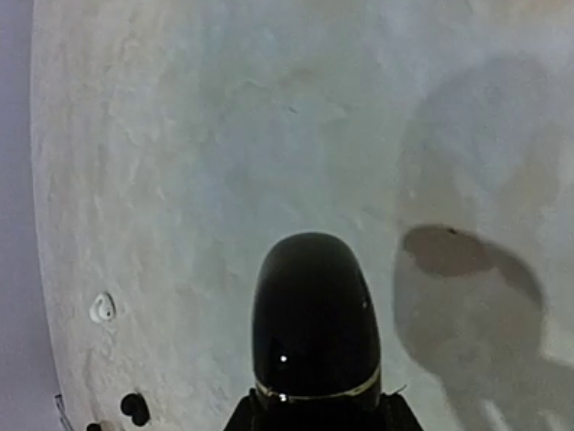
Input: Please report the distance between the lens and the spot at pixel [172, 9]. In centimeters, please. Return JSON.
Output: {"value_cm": 24.0}
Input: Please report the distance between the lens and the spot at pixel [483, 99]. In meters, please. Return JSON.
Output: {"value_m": 0.116}
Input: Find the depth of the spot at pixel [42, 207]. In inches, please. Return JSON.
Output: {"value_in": 22.2}
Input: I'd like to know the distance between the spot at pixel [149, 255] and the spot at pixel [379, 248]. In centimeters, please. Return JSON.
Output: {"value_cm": 18.4}
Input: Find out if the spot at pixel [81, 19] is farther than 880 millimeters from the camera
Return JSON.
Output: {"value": false}
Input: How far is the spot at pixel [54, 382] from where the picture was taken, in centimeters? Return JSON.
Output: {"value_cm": 71.4}
